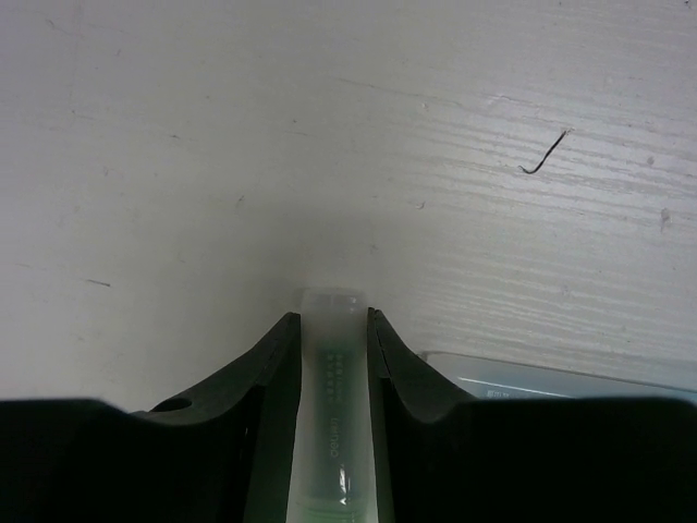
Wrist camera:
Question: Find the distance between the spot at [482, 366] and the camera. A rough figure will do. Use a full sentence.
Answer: The spot at [482, 366] lies at roughly 0.14 m from the camera.

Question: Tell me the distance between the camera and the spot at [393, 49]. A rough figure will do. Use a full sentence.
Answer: From the viewpoint of this photo, the spot at [393, 49] is 0.14 m away.

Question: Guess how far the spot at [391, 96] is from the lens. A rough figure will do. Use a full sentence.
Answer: Along the camera's viewing axis, the spot at [391, 96] is 0.14 m out.

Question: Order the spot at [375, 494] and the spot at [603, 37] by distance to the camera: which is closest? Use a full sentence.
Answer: Between the spot at [375, 494] and the spot at [603, 37], the one that comes first in depth is the spot at [603, 37].

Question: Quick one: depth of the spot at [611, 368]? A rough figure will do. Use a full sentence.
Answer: Looking through the camera, the spot at [611, 368] is about 0.14 m away.

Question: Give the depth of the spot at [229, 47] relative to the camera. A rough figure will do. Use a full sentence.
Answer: The distance from the camera to the spot at [229, 47] is 0.15 m.

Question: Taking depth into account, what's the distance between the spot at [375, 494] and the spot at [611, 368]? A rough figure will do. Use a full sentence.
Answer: The actual distance between the spot at [375, 494] and the spot at [611, 368] is close to 0.09 m.

